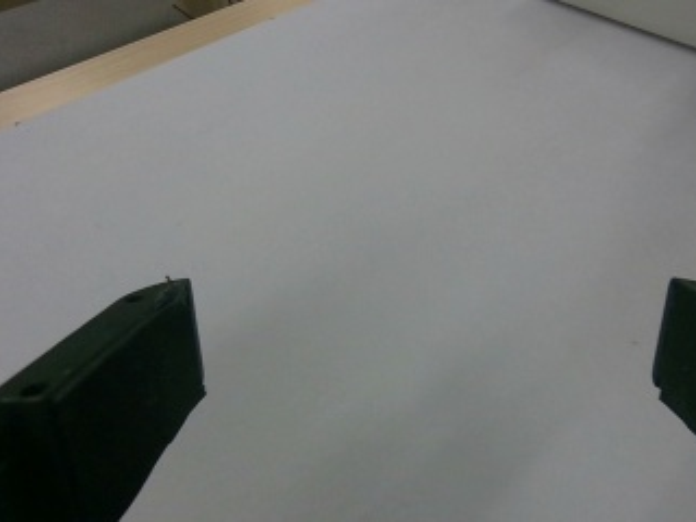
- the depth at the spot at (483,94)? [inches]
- roughly 12.1 in
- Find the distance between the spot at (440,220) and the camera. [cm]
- roughly 24.1 cm
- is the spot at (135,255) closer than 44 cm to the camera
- yes
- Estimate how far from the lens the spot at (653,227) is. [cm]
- roughly 22.3 cm
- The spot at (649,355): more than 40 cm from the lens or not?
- no
